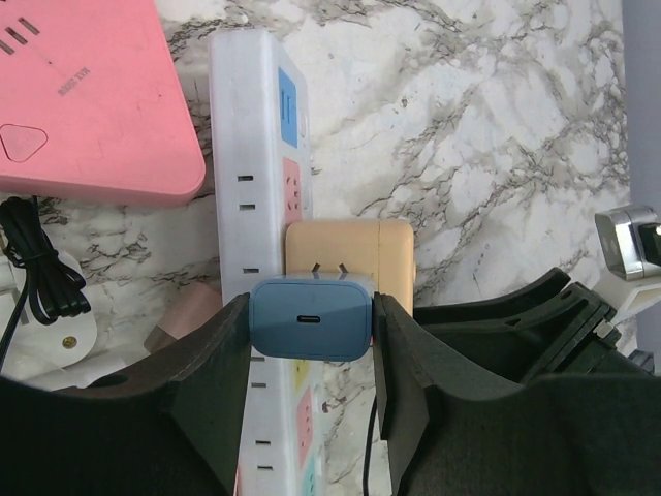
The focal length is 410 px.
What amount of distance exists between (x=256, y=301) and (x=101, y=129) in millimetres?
100

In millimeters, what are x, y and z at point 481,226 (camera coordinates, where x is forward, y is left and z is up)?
(394, -144, 26)

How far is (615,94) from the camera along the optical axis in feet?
1.833

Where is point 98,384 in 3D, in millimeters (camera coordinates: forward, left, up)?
(70, 41, -23)

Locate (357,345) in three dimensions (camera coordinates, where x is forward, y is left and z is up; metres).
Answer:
(0.140, -0.008, -0.032)

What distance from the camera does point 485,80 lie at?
0.388 metres

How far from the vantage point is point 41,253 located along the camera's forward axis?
172 mm

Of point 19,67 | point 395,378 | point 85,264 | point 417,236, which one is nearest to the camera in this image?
point 395,378

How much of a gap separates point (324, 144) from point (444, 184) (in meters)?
0.130

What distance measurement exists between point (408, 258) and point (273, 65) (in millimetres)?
103

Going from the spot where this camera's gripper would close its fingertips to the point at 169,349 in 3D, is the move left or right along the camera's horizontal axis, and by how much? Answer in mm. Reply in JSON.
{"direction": "left", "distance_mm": 31}

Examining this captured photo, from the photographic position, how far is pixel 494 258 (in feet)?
1.346

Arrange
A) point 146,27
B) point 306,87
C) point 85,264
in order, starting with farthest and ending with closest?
point 306,87 > point 85,264 > point 146,27

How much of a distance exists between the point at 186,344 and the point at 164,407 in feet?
0.100

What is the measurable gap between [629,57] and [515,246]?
0.391 meters

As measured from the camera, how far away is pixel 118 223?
0.211 m

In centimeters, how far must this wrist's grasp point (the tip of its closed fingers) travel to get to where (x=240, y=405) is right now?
4.5

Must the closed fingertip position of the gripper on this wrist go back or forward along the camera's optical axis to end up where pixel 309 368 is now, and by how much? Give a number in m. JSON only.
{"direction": "forward", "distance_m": 0.079}

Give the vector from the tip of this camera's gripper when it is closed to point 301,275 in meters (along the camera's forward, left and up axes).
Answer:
(0.007, 0.006, 0.010)

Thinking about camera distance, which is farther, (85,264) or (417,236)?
(417,236)

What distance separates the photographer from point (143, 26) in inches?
6.99

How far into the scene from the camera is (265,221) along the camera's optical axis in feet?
0.586

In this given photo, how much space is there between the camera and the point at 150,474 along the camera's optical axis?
66 millimetres

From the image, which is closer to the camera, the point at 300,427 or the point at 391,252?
the point at 391,252

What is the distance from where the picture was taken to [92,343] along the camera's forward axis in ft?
0.636

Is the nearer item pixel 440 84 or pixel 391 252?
pixel 391 252

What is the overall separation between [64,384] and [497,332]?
224 millimetres
